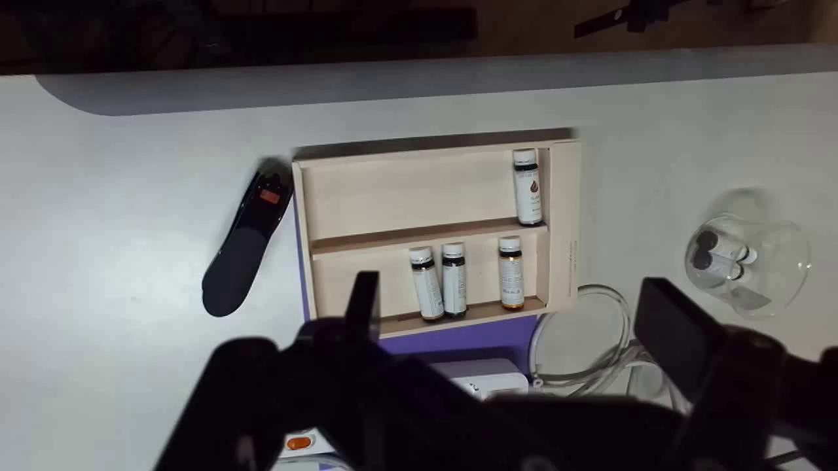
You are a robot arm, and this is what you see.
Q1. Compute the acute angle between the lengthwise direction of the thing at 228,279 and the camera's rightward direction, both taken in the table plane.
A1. 61°.

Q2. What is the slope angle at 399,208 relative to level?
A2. 1°.

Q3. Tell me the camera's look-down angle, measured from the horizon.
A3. 70°.

